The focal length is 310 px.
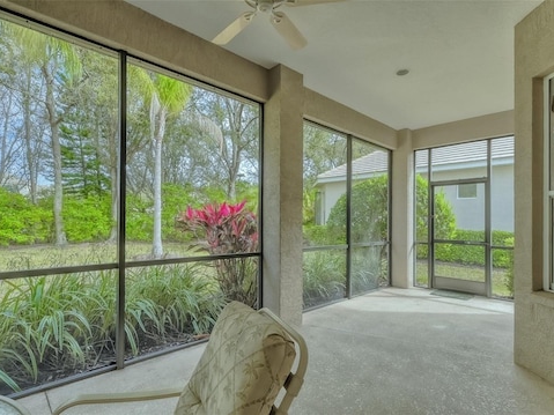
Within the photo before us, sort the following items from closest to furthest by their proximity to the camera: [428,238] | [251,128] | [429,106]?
[251,128], [429,106], [428,238]

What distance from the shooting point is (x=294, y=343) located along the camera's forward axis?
1006 mm

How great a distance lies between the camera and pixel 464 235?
18.2ft

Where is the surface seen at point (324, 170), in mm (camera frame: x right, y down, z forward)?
(721, -566, 4798)

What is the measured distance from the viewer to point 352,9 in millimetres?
2622

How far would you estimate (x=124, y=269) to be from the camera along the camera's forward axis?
273cm

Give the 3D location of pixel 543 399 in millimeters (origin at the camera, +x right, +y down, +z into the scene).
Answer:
(1947, 1407, 2327)

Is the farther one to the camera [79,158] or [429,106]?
[429,106]

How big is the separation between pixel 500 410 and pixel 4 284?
3626mm

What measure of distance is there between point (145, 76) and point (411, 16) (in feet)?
8.04

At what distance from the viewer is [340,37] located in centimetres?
303

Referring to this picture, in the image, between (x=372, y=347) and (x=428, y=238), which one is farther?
(x=428, y=238)

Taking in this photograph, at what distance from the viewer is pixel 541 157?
8.97ft

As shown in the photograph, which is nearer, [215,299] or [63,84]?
[63,84]

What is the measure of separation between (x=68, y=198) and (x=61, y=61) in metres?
1.09

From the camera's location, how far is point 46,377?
2.40 meters

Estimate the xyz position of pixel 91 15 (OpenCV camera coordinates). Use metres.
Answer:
(-1.44, -1.50, 2.41)

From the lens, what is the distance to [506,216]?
514 centimetres

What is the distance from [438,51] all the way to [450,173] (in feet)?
9.97

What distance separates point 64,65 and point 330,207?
145 inches

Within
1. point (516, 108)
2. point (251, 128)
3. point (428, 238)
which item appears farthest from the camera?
point (428, 238)

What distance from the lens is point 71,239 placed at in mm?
2532

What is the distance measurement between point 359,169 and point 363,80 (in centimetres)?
172
